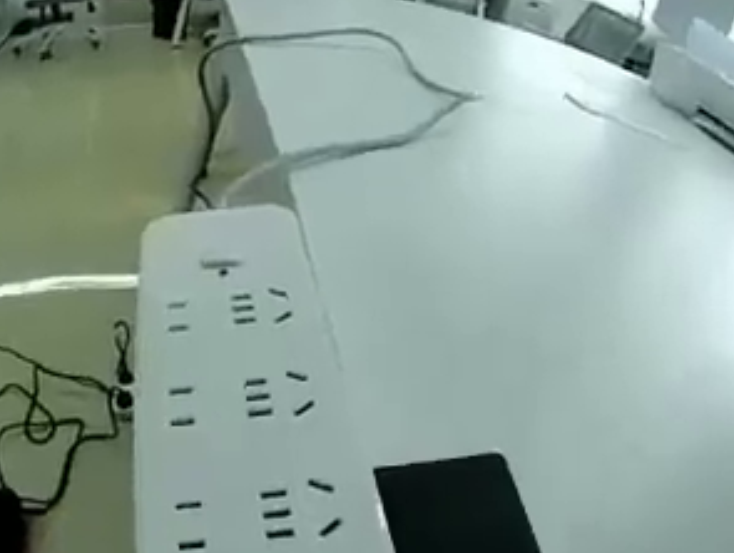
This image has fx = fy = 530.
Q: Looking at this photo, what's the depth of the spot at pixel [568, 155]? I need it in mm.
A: That's 478 mm.
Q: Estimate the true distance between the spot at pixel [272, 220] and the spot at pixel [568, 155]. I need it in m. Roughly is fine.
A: About 0.35 m.
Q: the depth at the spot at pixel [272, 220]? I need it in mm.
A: I'd estimate 243 mm.
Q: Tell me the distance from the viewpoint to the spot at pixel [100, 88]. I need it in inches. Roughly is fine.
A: I'd say 91 in.
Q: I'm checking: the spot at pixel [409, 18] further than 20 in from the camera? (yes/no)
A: yes
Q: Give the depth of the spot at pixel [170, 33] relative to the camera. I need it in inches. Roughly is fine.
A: Roughly 124 in.
